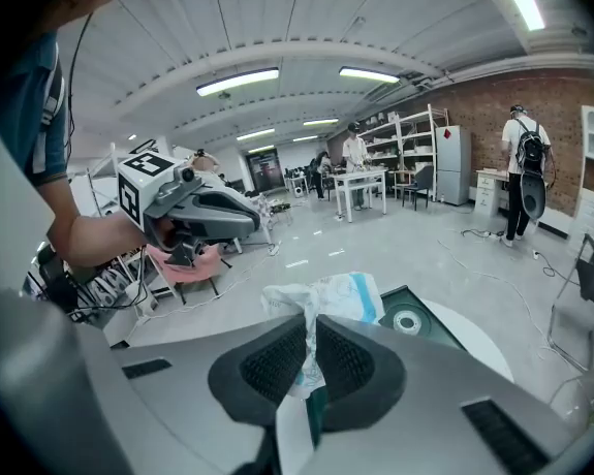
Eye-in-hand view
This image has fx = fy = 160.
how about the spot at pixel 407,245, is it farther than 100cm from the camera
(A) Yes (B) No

(A) Yes

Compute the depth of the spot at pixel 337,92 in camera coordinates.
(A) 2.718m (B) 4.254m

(A) 2.718m

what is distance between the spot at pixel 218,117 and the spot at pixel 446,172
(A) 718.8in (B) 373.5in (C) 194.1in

(C) 194.1in

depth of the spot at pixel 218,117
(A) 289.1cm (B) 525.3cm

(A) 289.1cm

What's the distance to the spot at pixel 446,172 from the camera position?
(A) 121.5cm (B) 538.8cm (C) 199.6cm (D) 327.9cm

(C) 199.6cm

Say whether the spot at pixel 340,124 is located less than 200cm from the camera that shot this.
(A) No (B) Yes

(A) No

